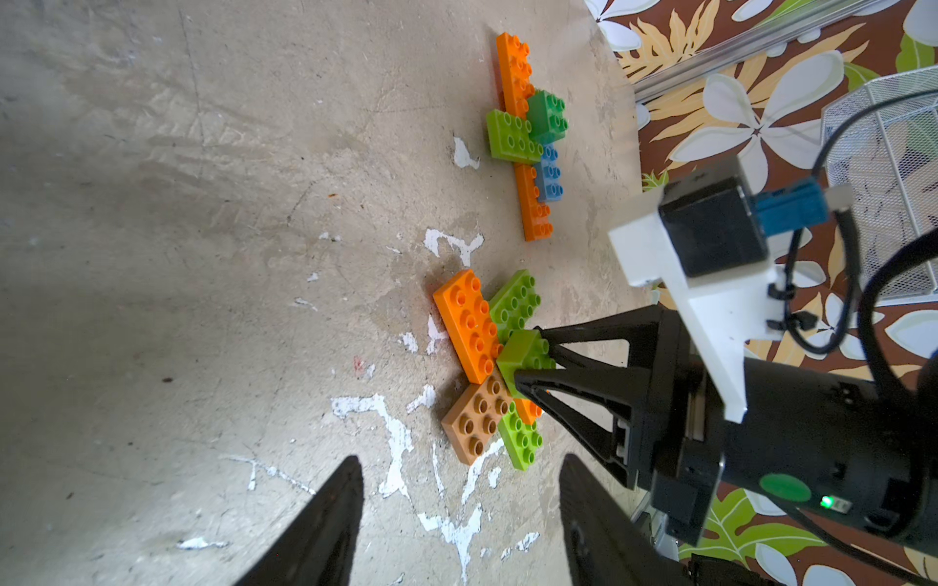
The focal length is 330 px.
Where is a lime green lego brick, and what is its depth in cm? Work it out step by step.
Position in the image: (513, 147)
Edges: (509, 160), (518, 117)
Size in the image = sqrt((518 - 509)^2 + (160 - 117)^2) = 44 px
True size ≈ 3.7 cm
Distance from the camera = focal length * true size / size in the image = 330 * 3.7 / 44 = 27.8 cm
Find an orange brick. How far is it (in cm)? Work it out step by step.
Position in the image: (464, 308)
Edges: (452, 278), (491, 373)
Size in the image = sqrt((491 - 452)^2 + (373 - 278)^2) = 103 px
True size ≈ 6.5 cm
Distance from the camera = focal length * true size / size in the image = 330 * 6.5 / 103 = 20.8 cm
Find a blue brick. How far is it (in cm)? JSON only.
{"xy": [548, 172], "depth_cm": 29.9}
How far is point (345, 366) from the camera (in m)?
0.16
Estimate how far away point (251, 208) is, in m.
0.14
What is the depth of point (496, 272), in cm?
26.5
